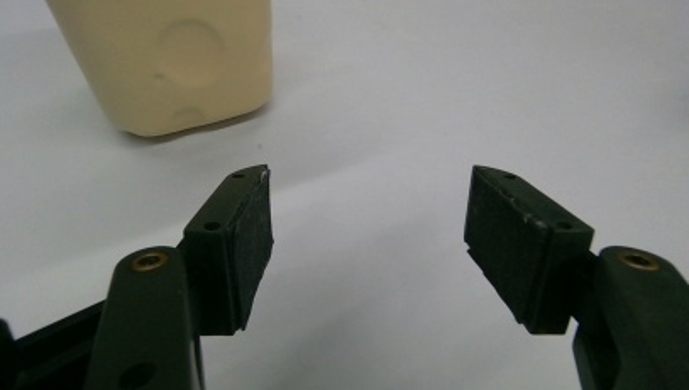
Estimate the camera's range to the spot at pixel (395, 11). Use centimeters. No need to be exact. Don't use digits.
Twenty-nine centimetres

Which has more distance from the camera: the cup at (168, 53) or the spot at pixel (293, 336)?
The cup at (168, 53)

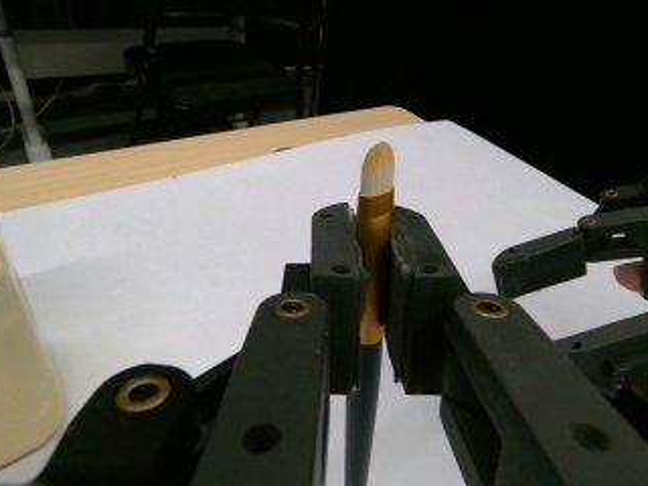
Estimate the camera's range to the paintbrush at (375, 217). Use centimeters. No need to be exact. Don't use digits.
Ten centimetres

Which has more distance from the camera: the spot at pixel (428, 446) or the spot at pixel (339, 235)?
The spot at pixel (428, 446)

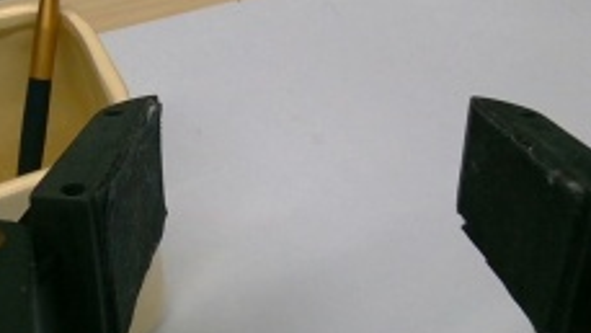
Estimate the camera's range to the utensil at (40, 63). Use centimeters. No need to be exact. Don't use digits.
Seventeen centimetres

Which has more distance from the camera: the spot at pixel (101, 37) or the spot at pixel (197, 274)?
The spot at pixel (101, 37)

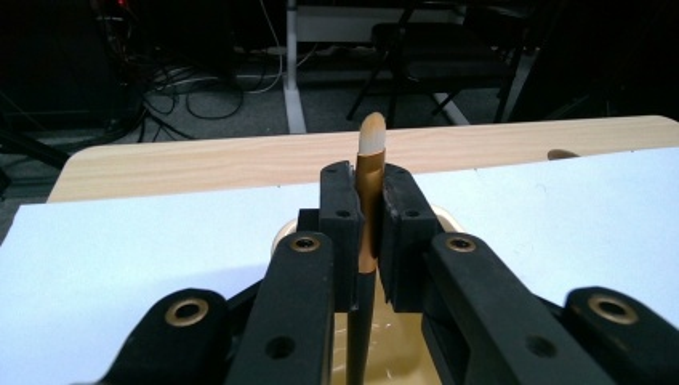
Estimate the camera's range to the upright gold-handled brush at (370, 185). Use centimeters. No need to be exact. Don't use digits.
Ten centimetres

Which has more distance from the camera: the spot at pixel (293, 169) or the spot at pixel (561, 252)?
The spot at pixel (293, 169)

